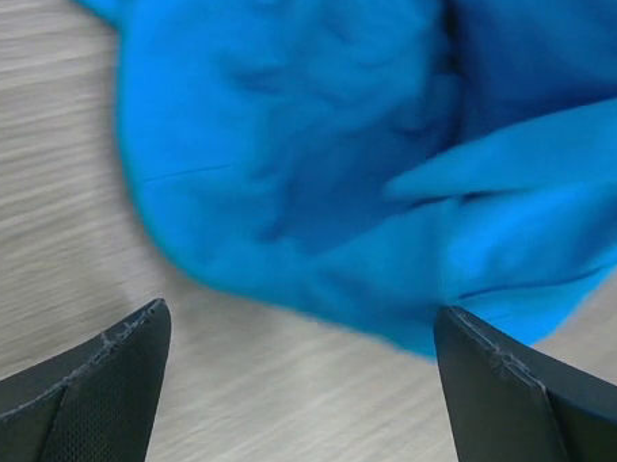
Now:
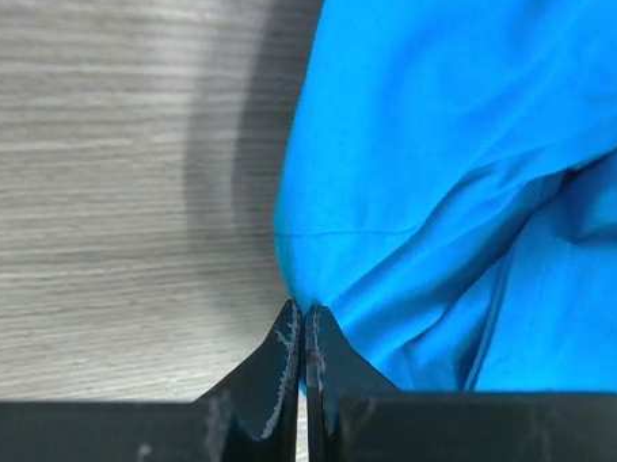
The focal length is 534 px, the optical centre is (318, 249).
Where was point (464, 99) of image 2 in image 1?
[253, 135]
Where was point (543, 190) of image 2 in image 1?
[357, 180]
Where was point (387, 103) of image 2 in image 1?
[188, 161]
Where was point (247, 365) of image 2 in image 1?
on the gripper
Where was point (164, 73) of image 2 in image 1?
[1, 205]
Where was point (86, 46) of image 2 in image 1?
out of view
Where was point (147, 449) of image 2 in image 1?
on the gripper
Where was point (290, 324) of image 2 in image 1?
on the gripper
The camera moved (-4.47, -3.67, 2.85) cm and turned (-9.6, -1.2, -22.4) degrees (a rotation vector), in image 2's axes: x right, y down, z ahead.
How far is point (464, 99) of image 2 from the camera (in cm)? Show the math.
Match in image 1: (253, 135)
Lens distortion: small
Corrected for the turn = (253, 135) rotated by (9.6, 1.2, 22.4) degrees = (330, 24)
Parallax in x = 330 − 464 = -134 px
Pixels from centre = 330 − 318 = 12 px
Depth = (focal length × move right − pixels from centre × move ahead) / parallax = (534 × (-4.47) − 12 × 2.85) / (-134) = (-2386.98 − 34.2) / (-134) = -2421.18 / (-134) = 18.1 cm
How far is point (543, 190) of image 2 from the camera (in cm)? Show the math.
Match in image 1: (357, 180)
Lens distortion: small
Corrected for the turn = (357, 180) rotated by (9.6, 1.2, 22.4) degrees = (411, 112)
Parallax in x = 411 − 543 = -132 px
Pixels from centre = 411 − 318 = 93 px
Depth = (focal length × move right − pixels from centre × move ahead) / parallax = (534 × (-4.47) − 93 × 2.85) / (-132) = (-2386.98 − 265.05) / (-132) = -2652.03 / (-132) = 20.1 cm
